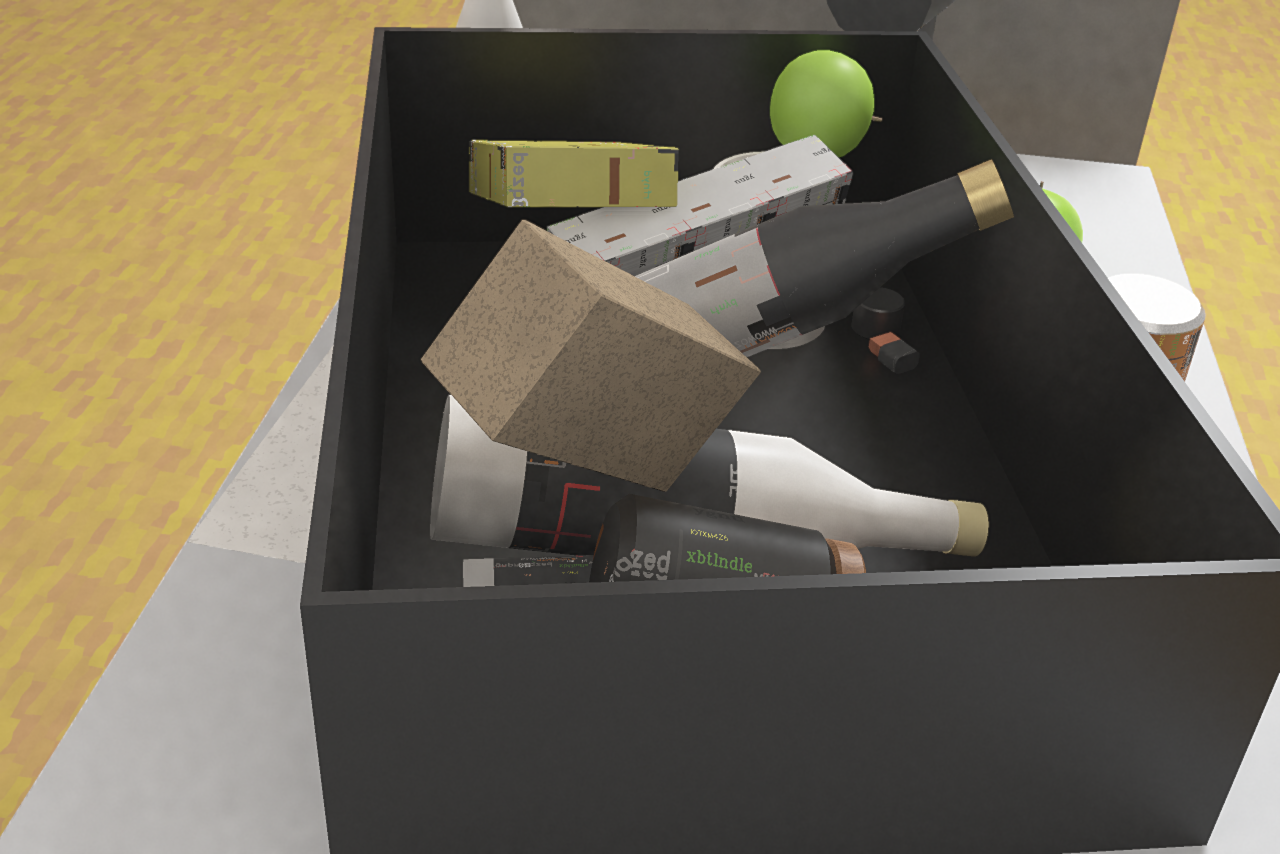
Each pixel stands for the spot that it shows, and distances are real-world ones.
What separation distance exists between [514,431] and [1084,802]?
305 millimetres

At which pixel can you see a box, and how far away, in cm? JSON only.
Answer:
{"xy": [587, 363], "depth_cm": 58.9}

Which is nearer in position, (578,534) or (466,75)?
(578,534)

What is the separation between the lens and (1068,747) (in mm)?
621

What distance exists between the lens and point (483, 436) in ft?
2.364

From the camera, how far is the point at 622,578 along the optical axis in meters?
0.632

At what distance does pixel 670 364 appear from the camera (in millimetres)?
627

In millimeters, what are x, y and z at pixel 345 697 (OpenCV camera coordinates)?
(-114, 105, 559)

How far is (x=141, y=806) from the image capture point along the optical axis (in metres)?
0.662

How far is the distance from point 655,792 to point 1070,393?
345 millimetres

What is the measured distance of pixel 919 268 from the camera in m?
1.063

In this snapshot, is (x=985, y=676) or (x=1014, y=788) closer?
(x=985, y=676)

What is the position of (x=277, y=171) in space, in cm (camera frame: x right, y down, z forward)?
(-75.0, -52.9, 297.9)

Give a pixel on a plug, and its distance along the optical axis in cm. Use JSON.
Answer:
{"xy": [894, 353], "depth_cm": 98.1}

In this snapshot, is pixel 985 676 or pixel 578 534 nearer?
pixel 985 676

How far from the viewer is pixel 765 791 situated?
0.617 meters

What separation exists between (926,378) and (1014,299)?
0.120m

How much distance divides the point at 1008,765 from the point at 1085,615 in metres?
0.088

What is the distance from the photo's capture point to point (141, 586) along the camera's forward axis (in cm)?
193.7
